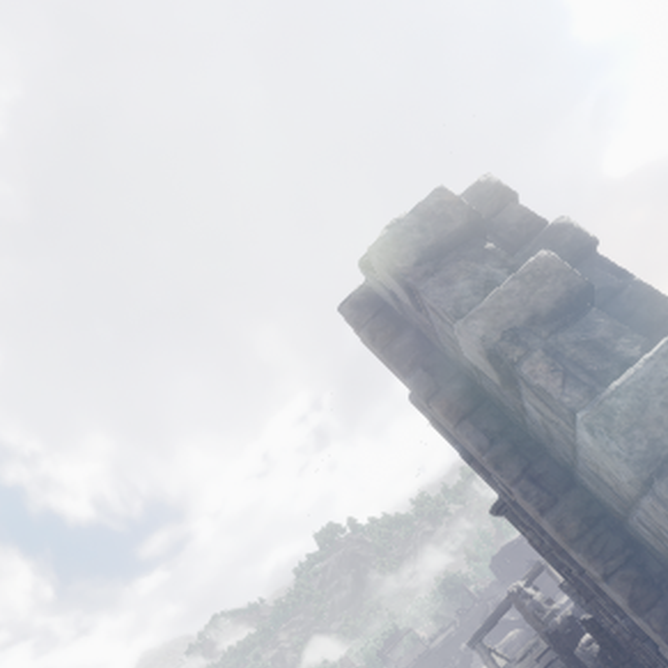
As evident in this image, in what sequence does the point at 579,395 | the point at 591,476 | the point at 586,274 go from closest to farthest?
1. the point at 579,395
2. the point at 591,476
3. the point at 586,274

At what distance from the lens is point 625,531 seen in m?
6.03

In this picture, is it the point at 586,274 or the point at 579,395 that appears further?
the point at 586,274

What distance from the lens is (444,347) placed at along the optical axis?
6.37 metres

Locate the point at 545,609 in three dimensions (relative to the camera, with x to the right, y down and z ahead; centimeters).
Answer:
(708, 930, 2597)

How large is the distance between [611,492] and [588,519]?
116 centimetres

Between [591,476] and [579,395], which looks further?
[591,476]

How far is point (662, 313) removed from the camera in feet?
22.2

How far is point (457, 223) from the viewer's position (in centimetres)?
525

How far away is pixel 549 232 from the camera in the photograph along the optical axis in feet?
23.7

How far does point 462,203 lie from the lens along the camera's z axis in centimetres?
529

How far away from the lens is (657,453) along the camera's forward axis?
3700 mm

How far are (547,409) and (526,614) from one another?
25.5 meters

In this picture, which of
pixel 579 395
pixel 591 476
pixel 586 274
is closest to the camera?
pixel 579 395

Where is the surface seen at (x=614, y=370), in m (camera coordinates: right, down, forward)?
(1.51, 0.19, 4.13)

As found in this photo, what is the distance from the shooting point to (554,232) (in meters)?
7.22

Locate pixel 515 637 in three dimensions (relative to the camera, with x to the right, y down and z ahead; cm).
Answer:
(1321, 2230, 5649)

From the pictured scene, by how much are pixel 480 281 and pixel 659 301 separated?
2679 millimetres

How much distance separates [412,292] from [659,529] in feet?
7.13

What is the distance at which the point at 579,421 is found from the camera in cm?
389

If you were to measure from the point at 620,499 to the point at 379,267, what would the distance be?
2238mm

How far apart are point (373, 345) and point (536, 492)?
1973 mm
